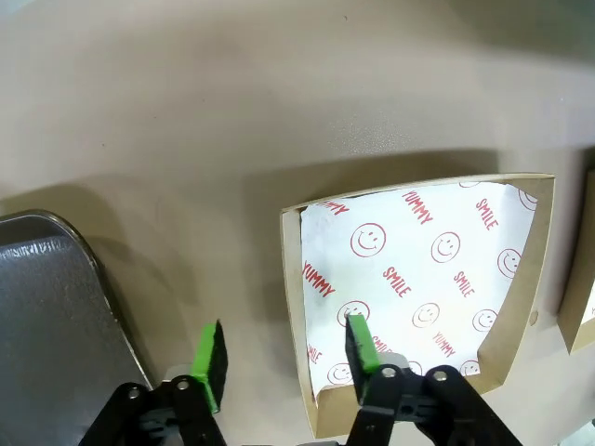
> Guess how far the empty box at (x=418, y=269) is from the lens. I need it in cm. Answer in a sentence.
The empty box at (x=418, y=269) has a depth from the camera of 16.7 centimeters.
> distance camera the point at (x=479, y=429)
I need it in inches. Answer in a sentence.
The distance from the camera to the point at (x=479, y=429) is 2.6 inches.
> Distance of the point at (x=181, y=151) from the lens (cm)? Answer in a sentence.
The range from the camera to the point at (x=181, y=151) is 13.5 centimeters.
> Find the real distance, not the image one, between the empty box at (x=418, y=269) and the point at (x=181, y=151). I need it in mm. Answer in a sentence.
The empty box at (x=418, y=269) and the point at (x=181, y=151) sit about 129 millimeters from each other.
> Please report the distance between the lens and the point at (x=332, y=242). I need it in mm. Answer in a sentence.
The point at (x=332, y=242) appears at a camera distance of 156 millimeters.
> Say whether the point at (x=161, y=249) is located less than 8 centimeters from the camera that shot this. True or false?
False.
